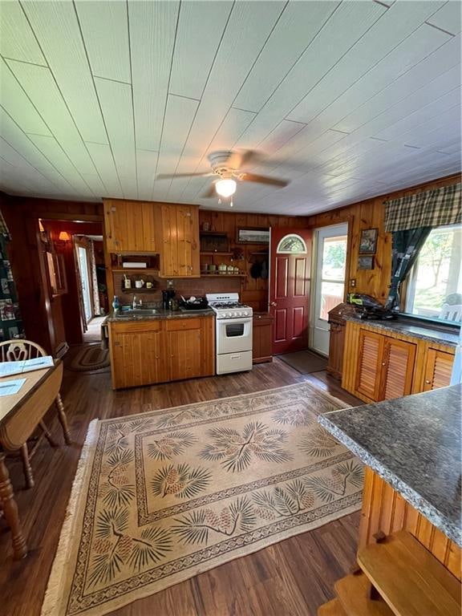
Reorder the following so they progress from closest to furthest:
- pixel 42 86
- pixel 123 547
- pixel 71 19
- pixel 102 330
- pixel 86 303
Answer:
pixel 71 19 → pixel 42 86 → pixel 123 547 → pixel 102 330 → pixel 86 303

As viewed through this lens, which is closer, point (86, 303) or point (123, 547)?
point (123, 547)

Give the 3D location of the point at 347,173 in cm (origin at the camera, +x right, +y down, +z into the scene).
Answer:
(109, -125, 241)

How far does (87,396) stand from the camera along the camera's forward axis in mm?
3164

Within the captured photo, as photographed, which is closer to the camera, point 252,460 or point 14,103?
point 14,103

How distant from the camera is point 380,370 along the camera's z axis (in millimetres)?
2795

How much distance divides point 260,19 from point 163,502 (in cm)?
254

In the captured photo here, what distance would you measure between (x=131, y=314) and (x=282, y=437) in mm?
2334

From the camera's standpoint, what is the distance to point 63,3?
857mm

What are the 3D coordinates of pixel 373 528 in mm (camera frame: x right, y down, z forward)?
(572, 885, 1040)

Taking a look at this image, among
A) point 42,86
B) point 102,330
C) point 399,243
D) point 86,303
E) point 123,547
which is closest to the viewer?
point 42,86

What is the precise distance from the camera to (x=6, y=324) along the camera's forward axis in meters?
2.85

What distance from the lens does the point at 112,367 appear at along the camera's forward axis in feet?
10.7

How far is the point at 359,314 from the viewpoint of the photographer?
124 inches

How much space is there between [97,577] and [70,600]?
13 cm

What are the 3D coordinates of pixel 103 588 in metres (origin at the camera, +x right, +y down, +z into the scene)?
(-0.64, 1.41, 1.30)

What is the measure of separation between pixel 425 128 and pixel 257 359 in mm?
3317

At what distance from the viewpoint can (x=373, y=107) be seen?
1387 mm

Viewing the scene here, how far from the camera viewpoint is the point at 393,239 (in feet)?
10.0

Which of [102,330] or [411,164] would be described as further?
[102,330]

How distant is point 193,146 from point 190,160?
0.85ft

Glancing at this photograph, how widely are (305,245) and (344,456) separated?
10.9 feet

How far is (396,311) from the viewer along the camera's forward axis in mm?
3096
